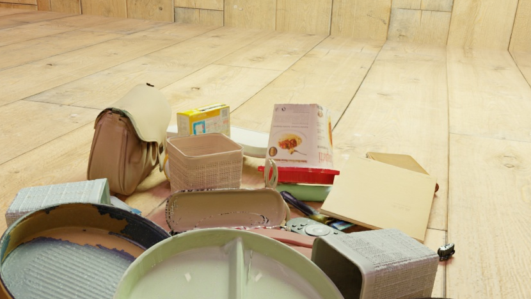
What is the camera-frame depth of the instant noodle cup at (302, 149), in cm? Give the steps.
Edges: (302, 104), (302, 184)
Real size across the view ~ 12.8 cm
Size in pixels = 184 - 104 = 80 px
Focal length ~ 590 px
Depth = focal length * real size / size in pixels = 590 * 12.8 / 80 = 94.4 cm
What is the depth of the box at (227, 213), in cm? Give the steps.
Edges: (164, 212), (288, 206)
Real size across the view ~ 16.4 cm
Size in pixels = sqrt((288 - 164)**2 + (212 - 206)**2) = 124 px
Depth = focal length * real size / size in pixels = 590 * 16.4 / 124 = 78.0 cm
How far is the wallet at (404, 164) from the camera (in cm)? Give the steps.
Edges: (367, 152), (438, 190)
Real size across the view ~ 14.0 cm
Size in pixels = sqrt((438 - 367)**2 + (190 - 152)**2) = 81 px
Depth = focal length * real size / size in pixels = 590 * 14.0 / 81 = 102.0 cm
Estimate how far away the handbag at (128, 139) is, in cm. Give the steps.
Edges: (144, 83), (118, 195)
Real size across the view ~ 18.5 cm
Size in pixels = sqrt((144 - 118)**2 + (195 - 83)**2) = 115 px
Depth = focal length * real size / size in pixels = 590 * 18.5 / 115 = 94.9 cm
